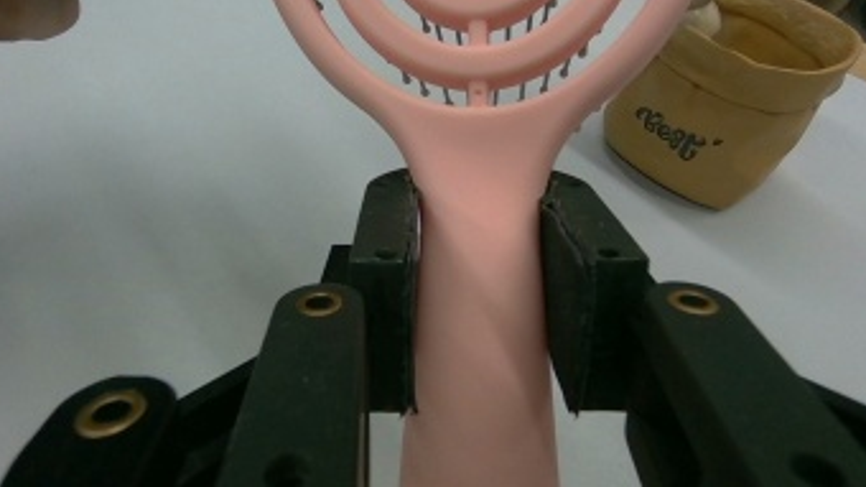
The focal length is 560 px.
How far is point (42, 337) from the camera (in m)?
0.198
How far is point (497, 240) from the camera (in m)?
0.090
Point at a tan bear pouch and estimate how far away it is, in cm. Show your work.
Location: (706, 121)
Opposite edges: (652, 177), (812, 6)
Size in the image = √((812 − 652)² + (177 − 6)²) = 234 px
Physical size ≈ 9.8 cm
Distance = focal length × physical size / size in the image = 560 × 9.8 / 234 = 23.5 cm
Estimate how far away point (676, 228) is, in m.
0.248
